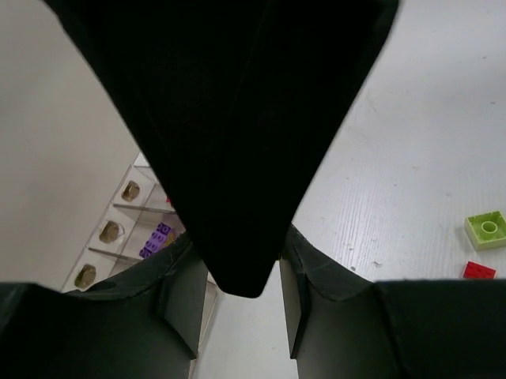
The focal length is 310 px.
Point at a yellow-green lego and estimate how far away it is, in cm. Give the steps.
Position in the image: (485, 228)
Endpoints: (483, 214), (490, 248)
Size in pixels = √((490 − 483)² + (248 − 214)²) = 35 px
Actual size ≈ 3.5 cm
Distance = focal length × actual size ÷ size in pixels = 310 × 3.5 ÷ 35 = 31.0 cm
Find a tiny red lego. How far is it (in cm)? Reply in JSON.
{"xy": [475, 272], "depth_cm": 30.9}
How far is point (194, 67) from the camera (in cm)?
6.8
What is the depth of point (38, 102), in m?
0.487
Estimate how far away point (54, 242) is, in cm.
53.2
